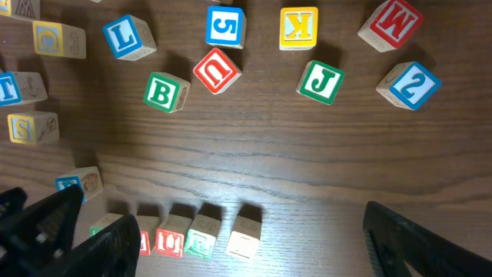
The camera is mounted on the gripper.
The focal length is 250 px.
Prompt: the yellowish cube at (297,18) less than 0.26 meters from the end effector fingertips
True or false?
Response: true

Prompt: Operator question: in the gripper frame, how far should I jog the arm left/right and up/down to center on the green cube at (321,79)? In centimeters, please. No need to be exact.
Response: 6 centimeters to the right / 3 centimeters up

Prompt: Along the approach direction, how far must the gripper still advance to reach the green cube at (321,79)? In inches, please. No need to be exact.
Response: roughly 6 inches

